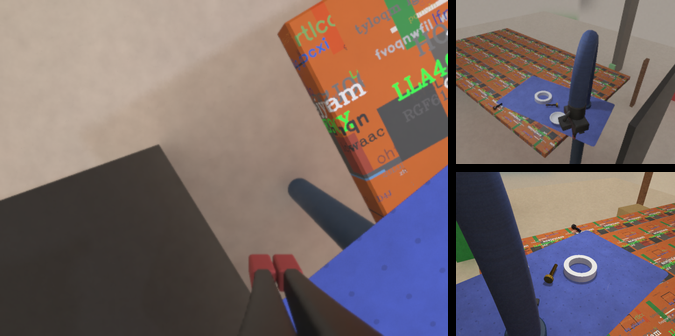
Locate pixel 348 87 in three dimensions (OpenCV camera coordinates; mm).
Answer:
(87, -56, 207)

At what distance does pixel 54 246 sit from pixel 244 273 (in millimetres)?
976

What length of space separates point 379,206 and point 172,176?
2.914 feet

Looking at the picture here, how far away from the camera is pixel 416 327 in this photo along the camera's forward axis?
235 millimetres

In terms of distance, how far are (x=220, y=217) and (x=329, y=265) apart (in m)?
0.964

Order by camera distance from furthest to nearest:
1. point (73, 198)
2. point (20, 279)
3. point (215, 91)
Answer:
point (215, 91) > point (73, 198) > point (20, 279)

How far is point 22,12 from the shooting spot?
1.051 meters

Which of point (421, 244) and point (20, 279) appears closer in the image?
point (421, 244)

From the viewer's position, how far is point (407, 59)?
20.5 centimetres

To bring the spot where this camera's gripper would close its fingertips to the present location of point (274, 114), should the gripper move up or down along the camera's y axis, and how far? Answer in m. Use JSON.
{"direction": "up", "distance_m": 0.243}

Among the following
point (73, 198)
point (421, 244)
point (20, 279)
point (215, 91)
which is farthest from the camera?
point (215, 91)

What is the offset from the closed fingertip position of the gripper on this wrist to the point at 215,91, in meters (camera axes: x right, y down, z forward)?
(-0.054, -0.324, 0.979)

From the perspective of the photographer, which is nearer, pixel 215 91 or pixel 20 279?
pixel 20 279

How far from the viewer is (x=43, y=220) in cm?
34.8

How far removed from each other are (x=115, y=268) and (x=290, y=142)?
2.805ft

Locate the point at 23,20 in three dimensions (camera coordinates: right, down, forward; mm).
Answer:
(-708, -522, 1055)

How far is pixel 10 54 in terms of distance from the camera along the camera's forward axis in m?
1.071

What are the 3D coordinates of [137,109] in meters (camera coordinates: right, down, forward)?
(-0.324, -0.216, 1.109)

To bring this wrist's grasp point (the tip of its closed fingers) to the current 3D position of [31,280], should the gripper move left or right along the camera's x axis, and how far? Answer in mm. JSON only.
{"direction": "left", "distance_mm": 208}

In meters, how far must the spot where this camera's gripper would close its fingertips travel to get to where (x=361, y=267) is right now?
0.137

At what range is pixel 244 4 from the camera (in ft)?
3.482

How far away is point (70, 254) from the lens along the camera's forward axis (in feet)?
1.181

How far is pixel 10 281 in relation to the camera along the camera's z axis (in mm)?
269

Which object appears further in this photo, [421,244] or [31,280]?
[31,280]

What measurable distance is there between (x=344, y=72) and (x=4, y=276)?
1.080 ft

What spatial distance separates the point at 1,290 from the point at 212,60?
980mm

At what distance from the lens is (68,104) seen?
1100 millimetres
